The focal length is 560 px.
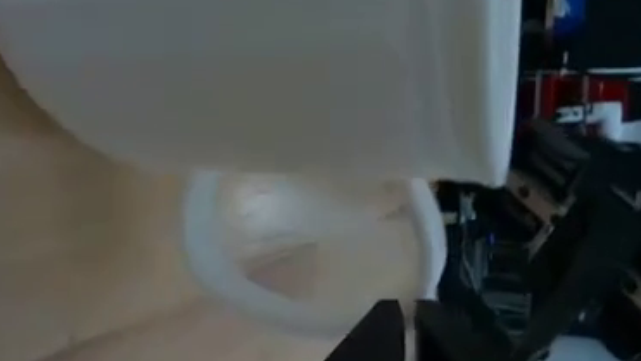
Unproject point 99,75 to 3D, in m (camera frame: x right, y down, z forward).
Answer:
(-0.035, -0.017, 0.094)

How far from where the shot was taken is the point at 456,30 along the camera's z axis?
71mm

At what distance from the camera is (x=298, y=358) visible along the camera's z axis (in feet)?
0.81

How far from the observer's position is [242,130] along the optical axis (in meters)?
0.10

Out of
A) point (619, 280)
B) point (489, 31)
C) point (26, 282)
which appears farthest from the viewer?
point (619, 280)

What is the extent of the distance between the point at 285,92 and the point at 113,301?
8.2cm

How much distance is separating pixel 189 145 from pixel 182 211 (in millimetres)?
66

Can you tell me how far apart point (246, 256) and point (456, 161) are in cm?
12.8

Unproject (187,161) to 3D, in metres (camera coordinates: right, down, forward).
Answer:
(-0.025, -0.003, 0.108)

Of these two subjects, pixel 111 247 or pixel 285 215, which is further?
pixel 285 215

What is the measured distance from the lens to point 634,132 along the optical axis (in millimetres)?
2099

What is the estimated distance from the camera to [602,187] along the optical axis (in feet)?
0.73

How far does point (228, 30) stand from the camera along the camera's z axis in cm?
8.2

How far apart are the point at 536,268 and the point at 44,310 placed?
19.4cm

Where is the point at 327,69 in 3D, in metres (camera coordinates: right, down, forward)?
(0.001, -0.015, 0.080)

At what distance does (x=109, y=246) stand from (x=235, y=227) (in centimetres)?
6.2

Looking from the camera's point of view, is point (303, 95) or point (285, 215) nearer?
point (303, 95)

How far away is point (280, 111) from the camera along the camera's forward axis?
0.291ft

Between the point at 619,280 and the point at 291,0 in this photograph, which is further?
the point at 619,280

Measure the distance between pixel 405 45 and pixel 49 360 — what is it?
10.1 cm

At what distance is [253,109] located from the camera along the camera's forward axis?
9.0 cm

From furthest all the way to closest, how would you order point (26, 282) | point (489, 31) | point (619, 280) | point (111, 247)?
point (619, 280), point (111, 247), point (26, 282), point (489, 31)

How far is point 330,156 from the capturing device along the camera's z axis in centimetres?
9.5
